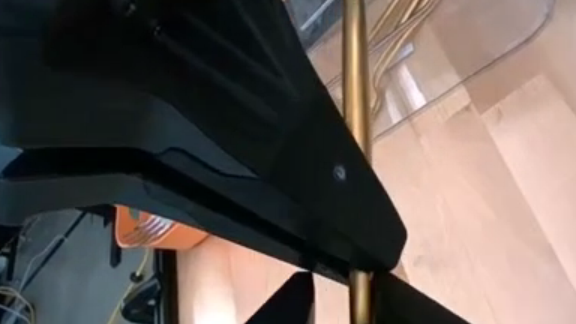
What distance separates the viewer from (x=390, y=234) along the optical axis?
10.1 cm

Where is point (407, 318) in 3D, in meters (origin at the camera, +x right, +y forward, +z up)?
(0.020, 0.079, -0.026)

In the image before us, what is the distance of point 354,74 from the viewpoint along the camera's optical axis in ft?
0.387

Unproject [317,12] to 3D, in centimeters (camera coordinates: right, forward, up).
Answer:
(2.9, 49.0, 14.5)

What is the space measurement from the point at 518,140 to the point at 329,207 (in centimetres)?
25.3

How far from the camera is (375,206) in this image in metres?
0.100

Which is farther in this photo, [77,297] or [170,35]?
[77,297]

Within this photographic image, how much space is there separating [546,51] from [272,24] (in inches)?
10.94

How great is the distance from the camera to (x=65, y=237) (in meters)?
3.823

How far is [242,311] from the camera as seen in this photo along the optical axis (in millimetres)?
451

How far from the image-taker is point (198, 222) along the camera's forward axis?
0.106 meters

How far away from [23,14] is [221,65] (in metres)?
0.033

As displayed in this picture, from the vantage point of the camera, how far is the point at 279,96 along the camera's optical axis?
0.092 m

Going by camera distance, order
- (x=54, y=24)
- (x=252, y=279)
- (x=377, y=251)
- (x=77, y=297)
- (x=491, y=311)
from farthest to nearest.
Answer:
(x=77, y=297)
(x=252, y=279)
(x=491, y=311)
(x=377, y=251)
(x=54, y=24)

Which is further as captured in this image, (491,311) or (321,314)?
(321,314)

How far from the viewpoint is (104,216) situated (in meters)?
3.267

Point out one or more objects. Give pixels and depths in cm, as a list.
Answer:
- thin all-gold utensil [353,81]: 11.8 cm

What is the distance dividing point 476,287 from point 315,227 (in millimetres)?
233
